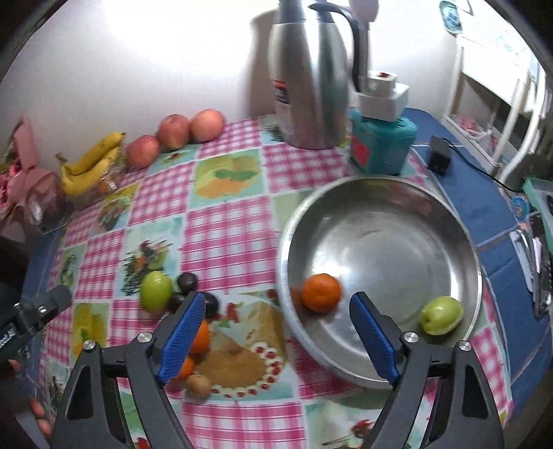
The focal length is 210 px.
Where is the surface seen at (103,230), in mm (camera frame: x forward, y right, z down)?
(299, -320, -13)

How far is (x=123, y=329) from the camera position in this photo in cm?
20.4

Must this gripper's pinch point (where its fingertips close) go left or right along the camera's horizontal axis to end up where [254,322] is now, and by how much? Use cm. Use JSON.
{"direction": "left", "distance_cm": 2.2}

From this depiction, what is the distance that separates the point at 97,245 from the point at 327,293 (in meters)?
0.39

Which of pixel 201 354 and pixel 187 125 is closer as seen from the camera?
pixel 201 354

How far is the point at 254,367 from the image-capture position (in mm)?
175

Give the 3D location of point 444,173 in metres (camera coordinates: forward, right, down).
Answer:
(0.261, 0.283, -0.108)

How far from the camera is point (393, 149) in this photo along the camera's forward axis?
22.5 cm

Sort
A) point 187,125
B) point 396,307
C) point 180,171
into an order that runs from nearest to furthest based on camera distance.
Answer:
point 396,307 < point 180,171 < point 187,125

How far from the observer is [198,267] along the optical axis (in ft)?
0.78

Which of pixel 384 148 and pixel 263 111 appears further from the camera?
pixel 263 111

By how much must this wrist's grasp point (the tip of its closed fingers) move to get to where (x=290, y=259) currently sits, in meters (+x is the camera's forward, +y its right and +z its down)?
(0.071, 0.013, -0.015)

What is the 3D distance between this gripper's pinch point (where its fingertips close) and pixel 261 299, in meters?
0.09

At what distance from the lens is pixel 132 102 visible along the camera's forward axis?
32.3cm

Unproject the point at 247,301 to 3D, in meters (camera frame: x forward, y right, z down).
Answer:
(0.211, -0.029, 0.066)

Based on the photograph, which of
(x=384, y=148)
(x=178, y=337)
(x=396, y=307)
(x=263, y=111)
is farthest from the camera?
(x=263, y=111)

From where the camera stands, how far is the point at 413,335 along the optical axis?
67 millimetres

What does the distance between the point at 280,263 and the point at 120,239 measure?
27.8 centimetres

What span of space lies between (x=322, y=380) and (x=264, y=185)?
250 millimetres

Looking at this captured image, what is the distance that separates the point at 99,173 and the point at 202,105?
0.27 meters

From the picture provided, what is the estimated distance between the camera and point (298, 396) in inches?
6.08

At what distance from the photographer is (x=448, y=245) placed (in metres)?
0.20

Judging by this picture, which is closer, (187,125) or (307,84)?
(307,84)

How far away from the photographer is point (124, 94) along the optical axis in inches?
11.80

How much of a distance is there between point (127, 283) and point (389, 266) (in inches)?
13.24

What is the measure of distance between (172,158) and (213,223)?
22.7 cm

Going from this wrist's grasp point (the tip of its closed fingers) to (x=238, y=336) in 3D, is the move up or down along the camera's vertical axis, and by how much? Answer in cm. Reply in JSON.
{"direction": "down", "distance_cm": 6.2}
